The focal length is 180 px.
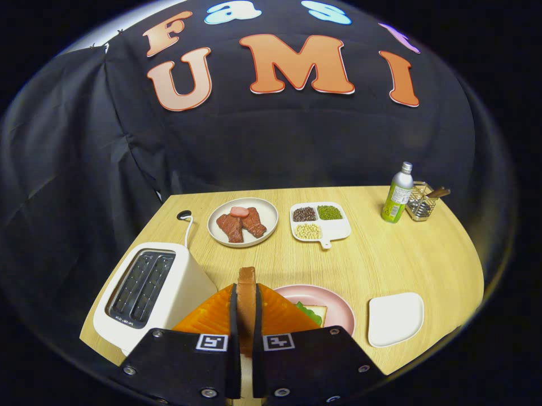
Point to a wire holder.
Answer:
(422,203)

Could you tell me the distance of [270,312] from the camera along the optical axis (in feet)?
0.302

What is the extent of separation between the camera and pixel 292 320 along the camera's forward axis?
83 millimetres

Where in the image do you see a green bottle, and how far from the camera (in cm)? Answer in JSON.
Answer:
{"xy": [397, 194], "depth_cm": 39.9}

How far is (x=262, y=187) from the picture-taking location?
80.6cm

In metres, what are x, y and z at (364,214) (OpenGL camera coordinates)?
(0.282, -0.036, -0.506)

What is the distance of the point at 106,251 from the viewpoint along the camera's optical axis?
60.2cm

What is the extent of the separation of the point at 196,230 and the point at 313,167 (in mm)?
502

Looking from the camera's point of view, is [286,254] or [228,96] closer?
[286,254]

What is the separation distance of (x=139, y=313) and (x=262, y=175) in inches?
27.64

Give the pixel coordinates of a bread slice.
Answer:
(316,311)

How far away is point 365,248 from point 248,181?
0.574 meters

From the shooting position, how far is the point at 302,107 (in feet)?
1.833

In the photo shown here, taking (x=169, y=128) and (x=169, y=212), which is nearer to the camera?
(x=169, y=212)

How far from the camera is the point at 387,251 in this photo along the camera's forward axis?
369 millimetres

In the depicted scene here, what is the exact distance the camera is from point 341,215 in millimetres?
490

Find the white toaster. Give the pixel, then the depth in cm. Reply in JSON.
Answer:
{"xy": [154, 290], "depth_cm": 17.2}

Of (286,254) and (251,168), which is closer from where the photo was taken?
(286,254)

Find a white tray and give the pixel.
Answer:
(395,318)

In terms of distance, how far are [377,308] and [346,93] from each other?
693mm

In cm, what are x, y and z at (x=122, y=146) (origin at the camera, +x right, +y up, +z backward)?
(-69.9, 32.8, -63.8)

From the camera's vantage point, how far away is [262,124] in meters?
0.625
